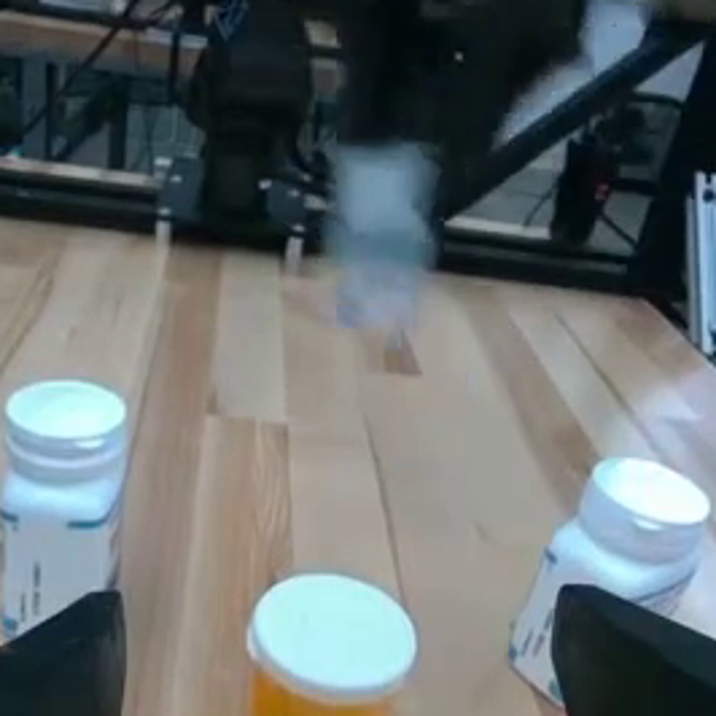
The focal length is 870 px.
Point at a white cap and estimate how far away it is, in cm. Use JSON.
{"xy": [332, 628], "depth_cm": 23.3}
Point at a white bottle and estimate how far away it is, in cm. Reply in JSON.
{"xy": [68, 432], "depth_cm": 27.0}
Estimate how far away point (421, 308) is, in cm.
64.8
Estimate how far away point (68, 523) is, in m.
0.278
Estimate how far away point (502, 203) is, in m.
0.836
